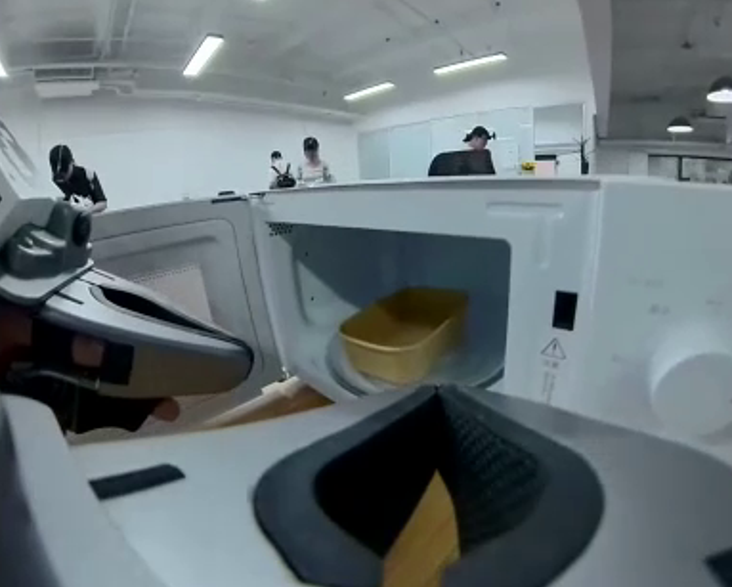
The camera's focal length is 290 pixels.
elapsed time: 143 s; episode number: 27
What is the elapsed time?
143 s
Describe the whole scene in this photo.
A wide-angle view from a gripper shows an open white appliance with a container sitting inside it. Part of another gripper-like device is at the left. Behind the appliance is a bright, white-walled room with ceiling lights and several people wearing dark headwear.
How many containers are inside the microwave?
There is one container inside the microwave.
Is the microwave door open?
Yes, it is open.
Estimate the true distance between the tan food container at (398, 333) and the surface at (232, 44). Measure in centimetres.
~578 centimeters.
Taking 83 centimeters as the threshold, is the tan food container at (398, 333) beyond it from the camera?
Nope.
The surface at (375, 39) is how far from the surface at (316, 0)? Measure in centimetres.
~139 centimeters.
